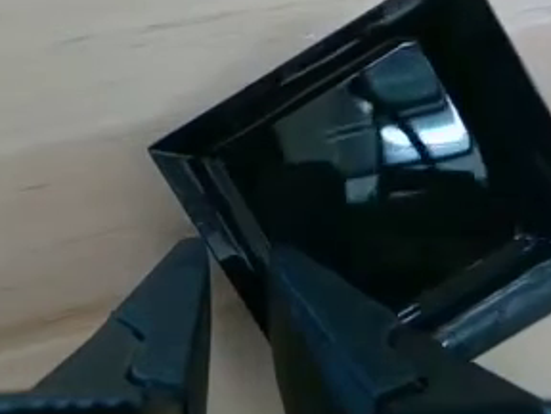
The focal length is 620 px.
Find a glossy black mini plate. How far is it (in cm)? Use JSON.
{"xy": [385, 161], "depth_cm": 10.8}
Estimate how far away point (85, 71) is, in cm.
11.8
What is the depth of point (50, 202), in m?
0.12
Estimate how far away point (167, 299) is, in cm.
8.1
